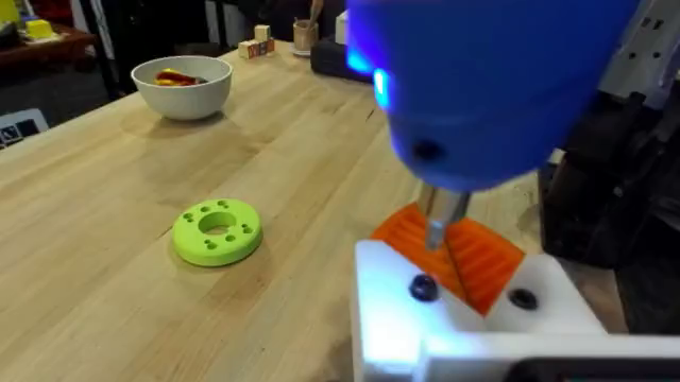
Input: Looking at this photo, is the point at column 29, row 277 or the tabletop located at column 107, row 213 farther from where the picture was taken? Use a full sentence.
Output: Between the point at column 29, row 277 and the tabletop located at column 107, row 213, the object deeper in the scene is the tabletop located at column 107, row 213.
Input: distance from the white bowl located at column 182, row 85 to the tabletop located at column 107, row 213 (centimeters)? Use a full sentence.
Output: The straight-line distance between the white bowl located at column 182, row 85 and the tabletop located at column 107, row 213 is 26.5 centimeters.
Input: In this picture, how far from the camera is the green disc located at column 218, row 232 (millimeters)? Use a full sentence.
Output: The camera sees the green disc located at column 218, row 232 at a depth of 413 millimeters.
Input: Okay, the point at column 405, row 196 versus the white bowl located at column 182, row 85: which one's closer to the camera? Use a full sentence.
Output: Looking at the point at column 405, row 196 and the white bowl located at column 182, row 85, what sits nearer the lens is the point at column 405, row 196.
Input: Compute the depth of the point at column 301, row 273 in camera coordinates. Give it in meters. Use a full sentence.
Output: From the viewpoint of this photo, the point at column 301, row 273 is 0.377 meters away.
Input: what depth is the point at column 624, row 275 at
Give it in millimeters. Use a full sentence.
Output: Measured from the camera, the point at column 624, row 275 is 389 millimeters away.
